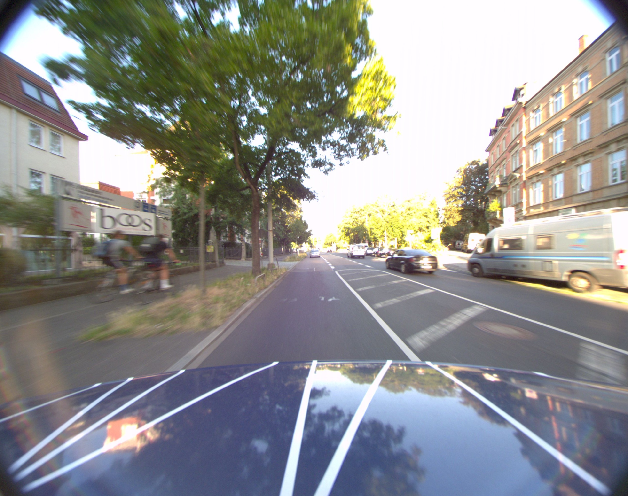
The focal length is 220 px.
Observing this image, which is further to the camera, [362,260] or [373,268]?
[362,260]

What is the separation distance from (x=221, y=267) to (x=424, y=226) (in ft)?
117

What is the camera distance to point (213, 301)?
19.4 ft

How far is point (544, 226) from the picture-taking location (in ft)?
26.1

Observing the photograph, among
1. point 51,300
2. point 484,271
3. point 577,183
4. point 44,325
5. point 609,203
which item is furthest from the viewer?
point 577,183

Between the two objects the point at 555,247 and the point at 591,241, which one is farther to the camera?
the point at 555,247

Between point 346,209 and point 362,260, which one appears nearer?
point 362,260

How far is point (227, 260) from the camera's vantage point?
2362cm

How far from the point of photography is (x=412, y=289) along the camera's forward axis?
801 cm

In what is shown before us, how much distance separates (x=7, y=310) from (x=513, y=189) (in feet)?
124

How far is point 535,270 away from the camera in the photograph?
827 centimetres

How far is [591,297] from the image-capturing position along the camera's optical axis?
261 inches

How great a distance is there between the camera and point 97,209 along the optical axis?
29.3 feet

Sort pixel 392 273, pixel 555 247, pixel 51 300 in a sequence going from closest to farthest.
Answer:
1. pixel 51 300
2. pixel 555 247
3. pixel 392 273

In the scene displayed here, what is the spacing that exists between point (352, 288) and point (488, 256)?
696 centimetres

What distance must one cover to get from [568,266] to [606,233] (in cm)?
136

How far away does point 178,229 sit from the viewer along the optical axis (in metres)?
23.0

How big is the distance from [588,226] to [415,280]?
546 cm

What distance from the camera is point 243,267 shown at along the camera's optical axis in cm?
1721

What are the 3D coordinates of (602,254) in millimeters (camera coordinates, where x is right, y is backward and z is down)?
(8301, -6380, 117)

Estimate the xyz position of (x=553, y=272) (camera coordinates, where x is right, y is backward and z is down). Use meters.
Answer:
(8.28, -7.67, 0.77)

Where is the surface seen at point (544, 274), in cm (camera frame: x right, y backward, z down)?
(828, -798, 86)

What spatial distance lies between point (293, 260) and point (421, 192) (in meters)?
53.6
